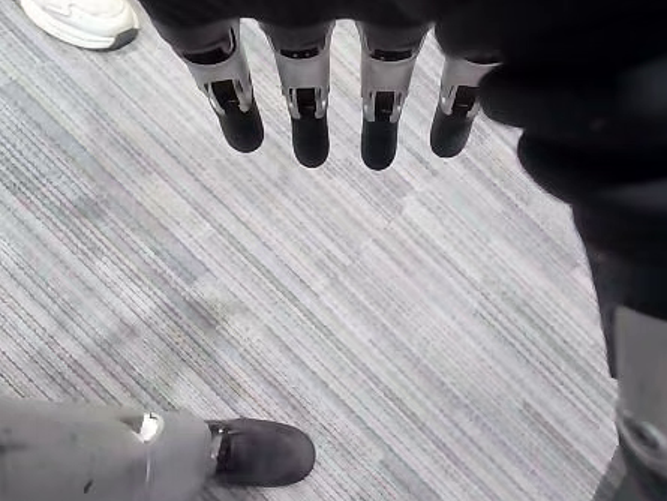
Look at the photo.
**Give me the range from the camera to the floor at (318, 314). I need it in cm. Use a full sentence.**
Along the camera's viewing axis, the floor at (318, 314) is 59.6 cm out.

**Between pixel (366, 35) and pixel (167, 242), which is nearer the lens? Use a full sentence.**
Weighing pixel (167, 242) against pixel (366, 35) for camera distance, the nearer is pixel (366, 35).

**In this picture, how far from the camera is pixel (122, 272)? I need it in cm. Use a full sentence.**
As far as I can tell, pixel (122, 272) is 56.1 cm from the camera.

**At what distance from the camera does pixel (297, 270) appear? I need it in cm. Use a full sentence.**
The depth of pixel (297, 270) is 61.1 cm.

**What is the depth value of pixel (116, 69)? I need it in cm. Use a full sentence.**
The camera is separated from pixel (116, 69) by 65.6 cm.

**Can you tell if pixel (174, 227) is more than 40 cm away from the camera? Reply YES or NO.**
YES

